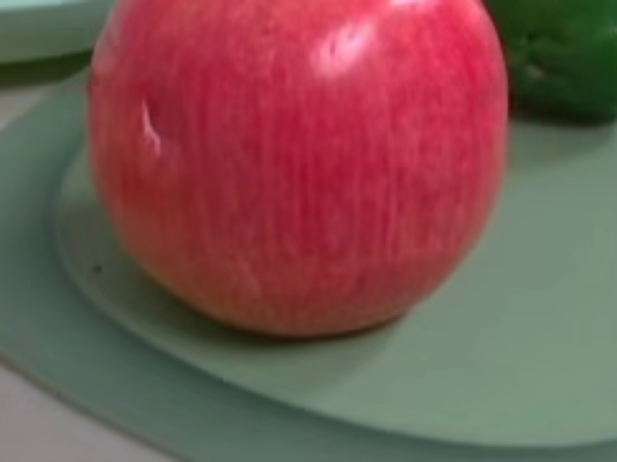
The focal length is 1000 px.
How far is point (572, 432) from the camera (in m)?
0.174
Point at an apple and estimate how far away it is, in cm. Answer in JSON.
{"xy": [300, 72], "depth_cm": 15.4}
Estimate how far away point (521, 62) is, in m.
0.247
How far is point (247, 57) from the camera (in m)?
0.155
